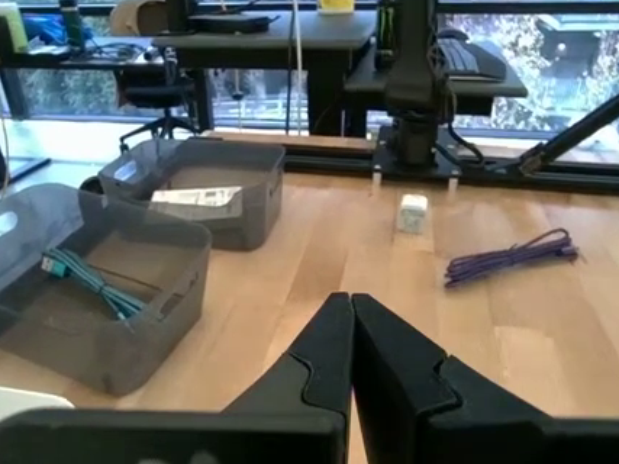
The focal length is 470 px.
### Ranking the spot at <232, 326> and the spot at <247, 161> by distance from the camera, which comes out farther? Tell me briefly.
The spot at <247, 161>, I'd say.

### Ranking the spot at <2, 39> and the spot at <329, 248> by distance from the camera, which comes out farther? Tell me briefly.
The spot at <2, 39>, I'd say.

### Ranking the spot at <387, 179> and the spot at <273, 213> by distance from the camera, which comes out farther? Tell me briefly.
The spot at <387, 179>, I'd say.

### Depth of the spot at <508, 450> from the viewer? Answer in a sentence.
The depth is 3.9 cm.

